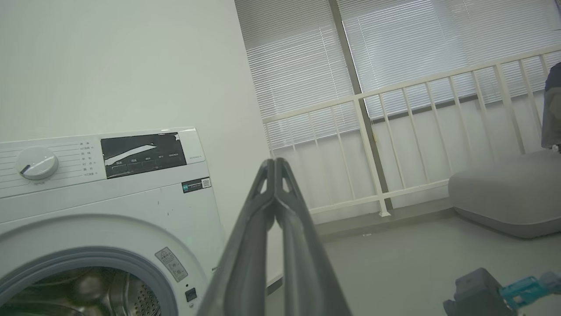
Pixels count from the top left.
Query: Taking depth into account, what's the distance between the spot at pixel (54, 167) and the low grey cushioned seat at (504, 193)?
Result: 172.4 cm
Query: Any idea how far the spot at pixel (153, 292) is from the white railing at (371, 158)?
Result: 170.7 cm
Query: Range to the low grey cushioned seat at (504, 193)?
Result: 105.2 cm
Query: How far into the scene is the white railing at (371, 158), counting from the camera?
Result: 177.3 cm
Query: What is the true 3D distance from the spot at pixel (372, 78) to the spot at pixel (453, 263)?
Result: 153.8 cm
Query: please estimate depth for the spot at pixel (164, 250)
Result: 44.9 cm
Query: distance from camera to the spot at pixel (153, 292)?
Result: 43.2 cm
